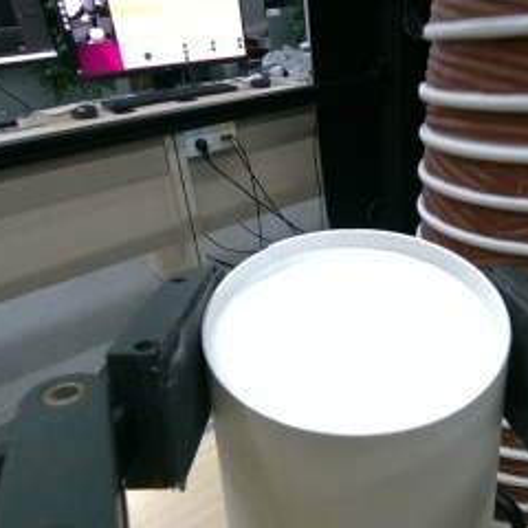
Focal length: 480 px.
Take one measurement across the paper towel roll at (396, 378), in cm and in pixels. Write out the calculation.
Real size ≈ 4.8 cm
Opposite edges: (212, 378), (504, 378)
Size in pixels = 504 − 212 = 292 px
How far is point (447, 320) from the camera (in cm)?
8.8
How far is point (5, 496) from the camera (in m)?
0.05
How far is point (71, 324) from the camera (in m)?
1.78
